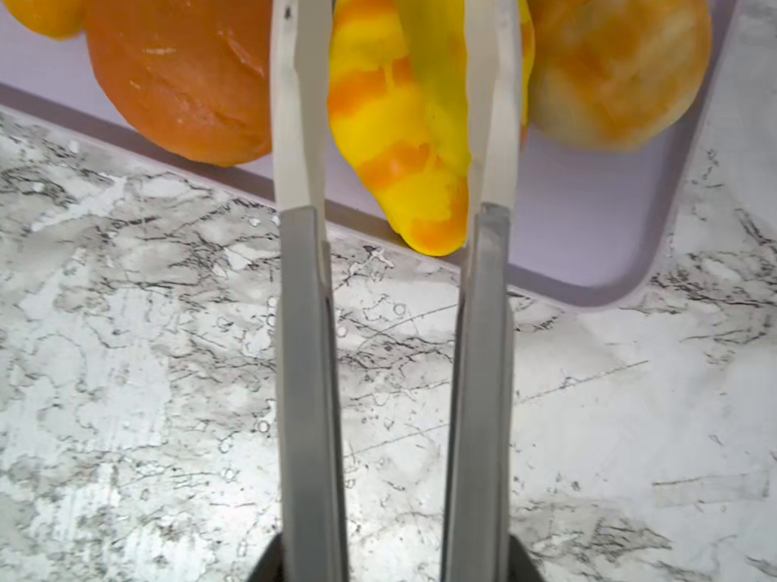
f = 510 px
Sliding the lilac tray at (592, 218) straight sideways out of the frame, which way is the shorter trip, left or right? right
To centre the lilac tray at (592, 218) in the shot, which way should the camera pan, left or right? right
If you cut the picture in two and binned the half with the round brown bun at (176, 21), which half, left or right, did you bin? left
